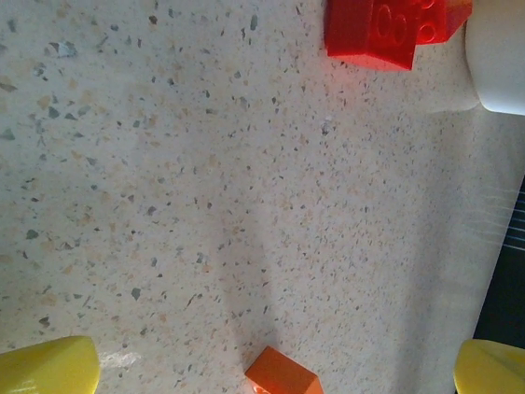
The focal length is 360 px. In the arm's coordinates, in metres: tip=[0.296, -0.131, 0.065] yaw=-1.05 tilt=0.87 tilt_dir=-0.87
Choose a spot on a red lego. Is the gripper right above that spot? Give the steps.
Red lego: at (370, 33)
Going straight down, the gripper lands at: (156, 287)
Offset right in the picture ≈ 0.093 m
Offset up in the picture ≈ 0.088 m
Picture right, in the arm's axes = (cos(yaw), sin(yaw)) = (cos(-1.05), sin(-1.05)) = (0.498, -0.867)
Picture up, in the arm's axes = (-sin(yaw), cos(yaw)) = (0.867, 0.498)
Move = offset right * picture right + offset up * picture up = 0.093 * (0.498, -0.867) + 0.088 * (0.867, 0.498) = (0.123, -0.037) m
Target = tip + move = (0.296, -0.131) + (0.123, -0.037) = (0.419, -0.168) m
Distance to move = sqrt(0.123^2 + (-0.037)^2) = 0.128 m
Lined up (within 0.02 m)? 0.128 >= 0.02, so no
